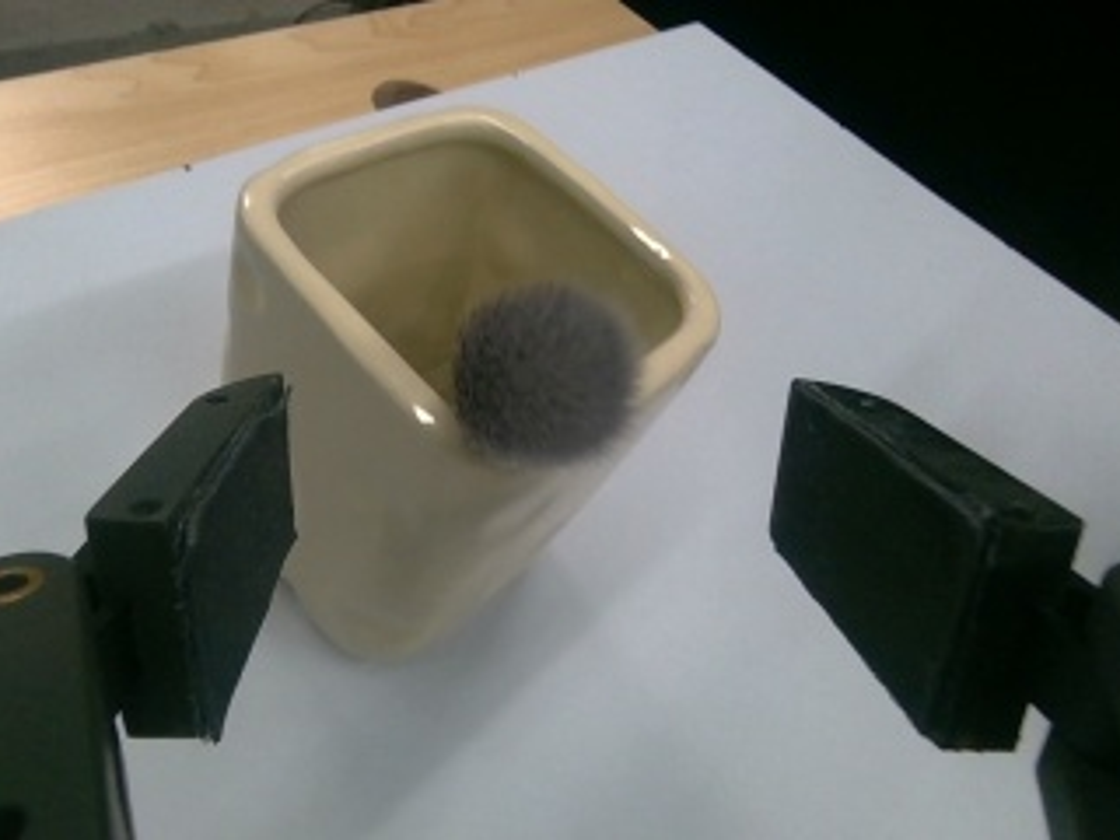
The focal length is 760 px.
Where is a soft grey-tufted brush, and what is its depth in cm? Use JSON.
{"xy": [544, 372], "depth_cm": 10.1}
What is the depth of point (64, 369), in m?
0.23
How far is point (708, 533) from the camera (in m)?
0.27
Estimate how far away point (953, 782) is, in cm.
23.7
